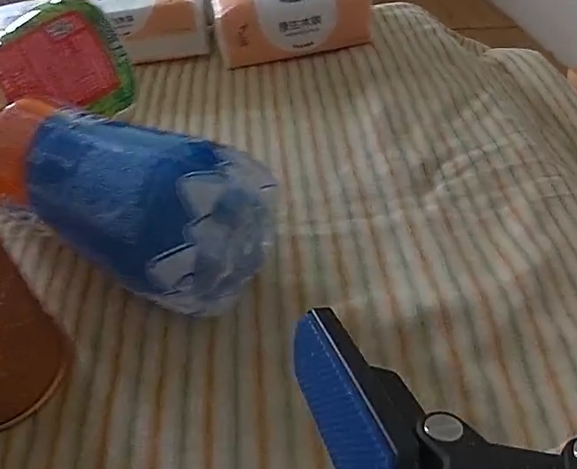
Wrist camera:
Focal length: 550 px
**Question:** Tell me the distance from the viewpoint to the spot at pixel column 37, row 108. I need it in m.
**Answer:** about 0.224 m

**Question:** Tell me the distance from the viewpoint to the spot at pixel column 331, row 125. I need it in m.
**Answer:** about 0.322 m

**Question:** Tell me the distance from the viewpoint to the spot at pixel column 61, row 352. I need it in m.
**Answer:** about 0.202 m

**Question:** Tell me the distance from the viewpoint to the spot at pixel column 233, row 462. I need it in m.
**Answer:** about 0.177 m

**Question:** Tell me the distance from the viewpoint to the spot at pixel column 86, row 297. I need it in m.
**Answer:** about 0.229 m

